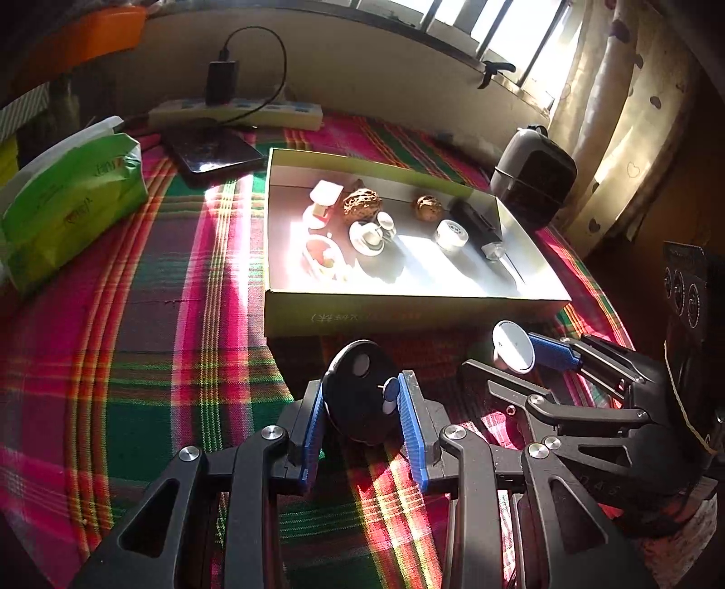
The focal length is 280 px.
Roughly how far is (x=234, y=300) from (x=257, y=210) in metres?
0.084

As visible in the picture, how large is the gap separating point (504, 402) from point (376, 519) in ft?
0.260

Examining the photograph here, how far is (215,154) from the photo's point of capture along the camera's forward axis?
20.9 cm

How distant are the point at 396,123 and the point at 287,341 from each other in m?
0.531

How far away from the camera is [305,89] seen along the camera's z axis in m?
0.381

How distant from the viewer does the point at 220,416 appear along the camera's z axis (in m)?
0.105

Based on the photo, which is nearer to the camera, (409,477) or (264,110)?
(409,477)

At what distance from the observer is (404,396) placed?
10.0 cm

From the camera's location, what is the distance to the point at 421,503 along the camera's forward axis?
106 millimetres

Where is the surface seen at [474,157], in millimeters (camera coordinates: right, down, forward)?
(219, -294, 458)

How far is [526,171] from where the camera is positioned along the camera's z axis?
27.1 centimetres

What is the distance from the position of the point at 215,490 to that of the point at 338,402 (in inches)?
2.23

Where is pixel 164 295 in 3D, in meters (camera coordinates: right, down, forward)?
(-0.110, -0.007, 0.128)

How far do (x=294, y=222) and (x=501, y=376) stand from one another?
0.542 feet

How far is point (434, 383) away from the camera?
0.490 ft

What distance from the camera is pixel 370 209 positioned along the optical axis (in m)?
0.184

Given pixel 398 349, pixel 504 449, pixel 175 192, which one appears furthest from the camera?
pixel 175 192

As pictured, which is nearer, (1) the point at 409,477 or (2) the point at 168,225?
(1) the point at 409,477

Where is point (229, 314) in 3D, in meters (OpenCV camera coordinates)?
(-0.070, 0.003, 0.135)

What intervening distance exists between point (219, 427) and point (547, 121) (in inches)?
34.13

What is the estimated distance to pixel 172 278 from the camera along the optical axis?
5.31 inches

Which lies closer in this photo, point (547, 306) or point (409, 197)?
point (547, 306)

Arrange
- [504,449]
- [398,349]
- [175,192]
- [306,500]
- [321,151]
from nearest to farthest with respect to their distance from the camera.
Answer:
[504,449] < [306,500] < [398,349] < [175,192] < [321,151]
